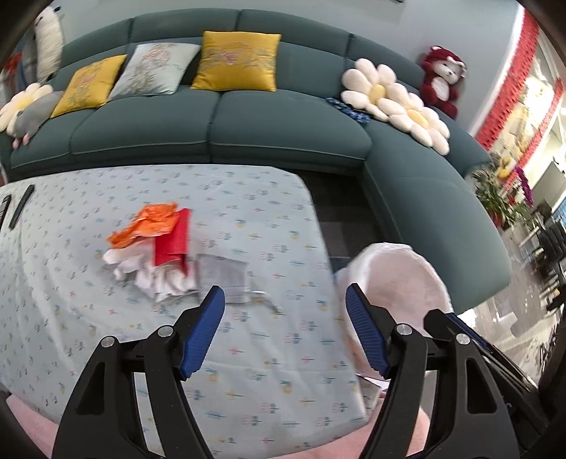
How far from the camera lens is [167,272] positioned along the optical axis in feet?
0.882

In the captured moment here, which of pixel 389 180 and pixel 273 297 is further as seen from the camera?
pixel 389 180

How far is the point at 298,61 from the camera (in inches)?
39.55

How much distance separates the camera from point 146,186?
390 millimetres

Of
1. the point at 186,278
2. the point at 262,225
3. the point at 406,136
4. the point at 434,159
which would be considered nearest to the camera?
the point at 186,278

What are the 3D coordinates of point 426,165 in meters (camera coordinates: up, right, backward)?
(0.296, 0.655, -0.817)

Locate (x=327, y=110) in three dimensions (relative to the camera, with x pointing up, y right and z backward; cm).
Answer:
(57.3, 21.0, -92.3)

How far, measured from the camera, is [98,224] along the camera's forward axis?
308 millimetres

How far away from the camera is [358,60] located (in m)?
1.023

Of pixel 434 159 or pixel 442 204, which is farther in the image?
pixel 434 159

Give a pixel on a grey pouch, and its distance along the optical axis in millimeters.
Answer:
[221,277], 290 millimeters

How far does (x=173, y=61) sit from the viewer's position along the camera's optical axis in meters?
0.746

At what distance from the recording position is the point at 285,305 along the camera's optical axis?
0.308m

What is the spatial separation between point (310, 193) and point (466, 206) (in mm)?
800

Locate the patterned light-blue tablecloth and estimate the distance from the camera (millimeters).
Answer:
[248, 219], 392 millimeters

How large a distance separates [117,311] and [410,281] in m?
0.563

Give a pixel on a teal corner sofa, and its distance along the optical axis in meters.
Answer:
[283,134], 0.793 meters

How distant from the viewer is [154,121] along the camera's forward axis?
67.4cm

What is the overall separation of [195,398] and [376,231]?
1.097 metres

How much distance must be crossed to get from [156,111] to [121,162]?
265mm
